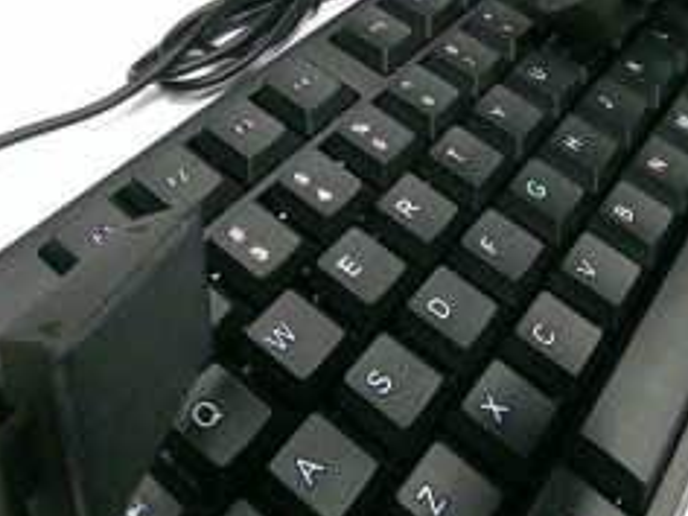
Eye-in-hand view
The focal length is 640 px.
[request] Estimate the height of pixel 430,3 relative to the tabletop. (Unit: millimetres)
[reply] 21
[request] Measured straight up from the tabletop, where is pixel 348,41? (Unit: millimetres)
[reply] 19
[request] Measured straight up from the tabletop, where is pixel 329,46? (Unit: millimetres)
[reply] 18
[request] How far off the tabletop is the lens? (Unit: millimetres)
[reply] 129
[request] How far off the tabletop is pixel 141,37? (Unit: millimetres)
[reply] 0
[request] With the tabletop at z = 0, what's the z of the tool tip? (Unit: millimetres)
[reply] 34
